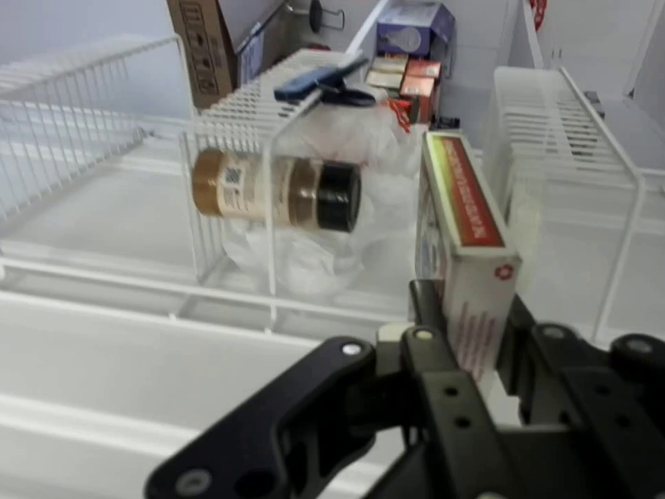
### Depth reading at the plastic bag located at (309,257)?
approximately 32.4 centimeters

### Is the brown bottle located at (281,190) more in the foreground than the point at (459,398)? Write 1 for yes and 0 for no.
0

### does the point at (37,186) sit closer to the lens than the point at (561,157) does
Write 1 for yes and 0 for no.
0

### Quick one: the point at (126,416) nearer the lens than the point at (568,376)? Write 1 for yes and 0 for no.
0

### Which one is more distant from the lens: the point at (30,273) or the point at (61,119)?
the point at (61,119)

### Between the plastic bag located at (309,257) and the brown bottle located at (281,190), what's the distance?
approximately 4.6 centimeters

